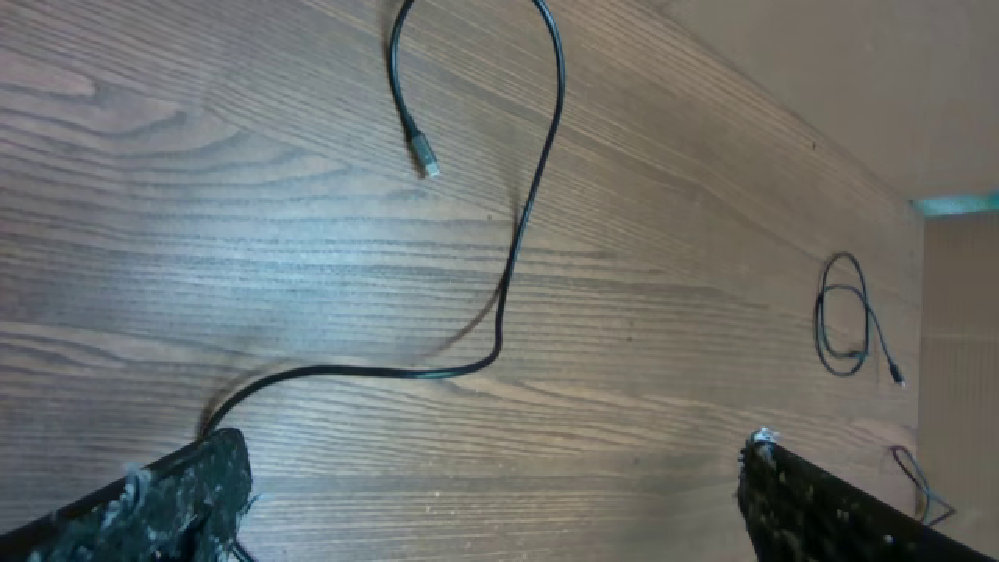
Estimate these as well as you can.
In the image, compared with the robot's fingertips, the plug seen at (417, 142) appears higher.
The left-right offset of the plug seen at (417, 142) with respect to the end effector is 6 cm left.
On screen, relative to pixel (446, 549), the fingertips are higher.
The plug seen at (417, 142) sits 34 cm from the camera.
